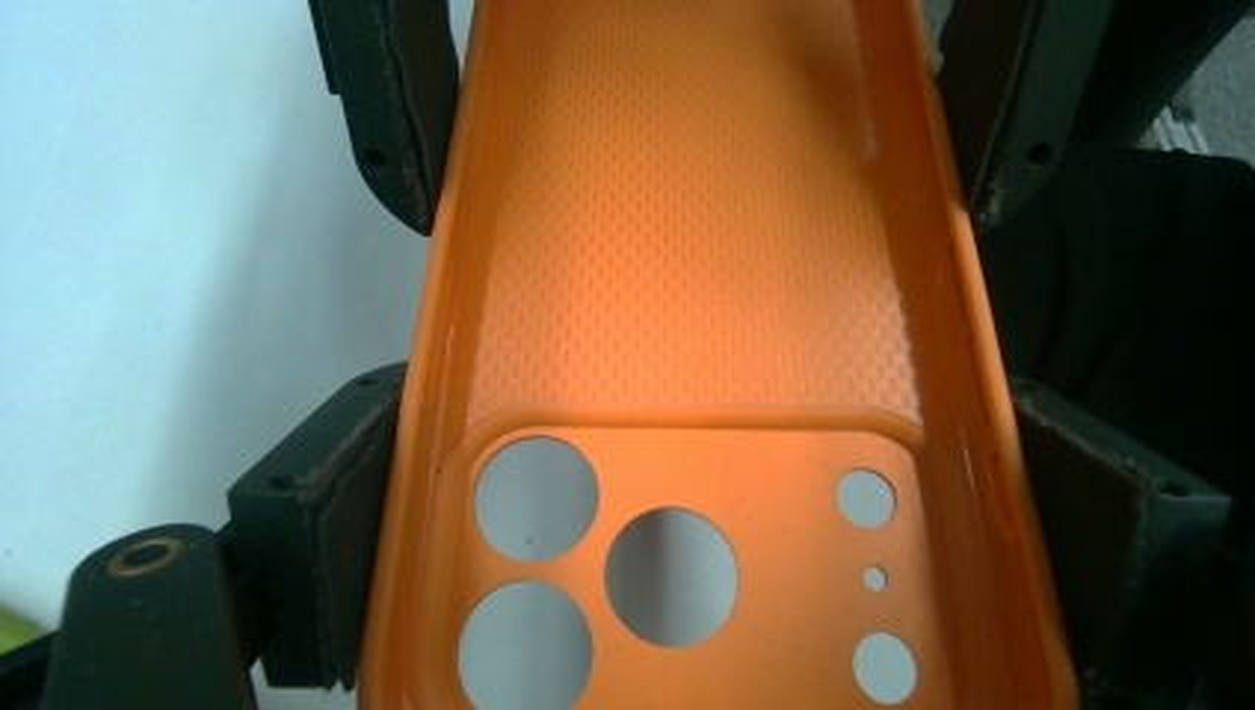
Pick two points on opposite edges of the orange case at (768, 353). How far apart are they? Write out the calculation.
Actual size ≈ 7.2 cm
Edge pixels: (414, 352), (997, 355)
Size in the image = √((997 − 414)² + (355 − 352)²) = 583 px
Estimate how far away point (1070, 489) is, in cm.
6.9
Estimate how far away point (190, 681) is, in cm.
4.5
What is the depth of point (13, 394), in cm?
17.0
